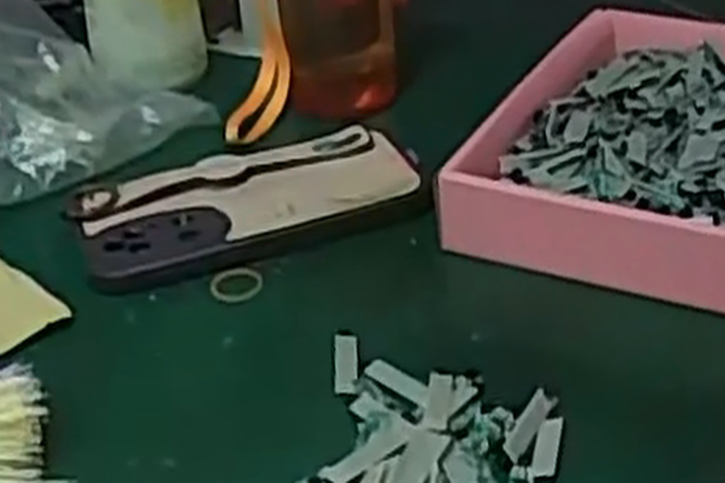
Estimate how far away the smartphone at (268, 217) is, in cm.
55.4
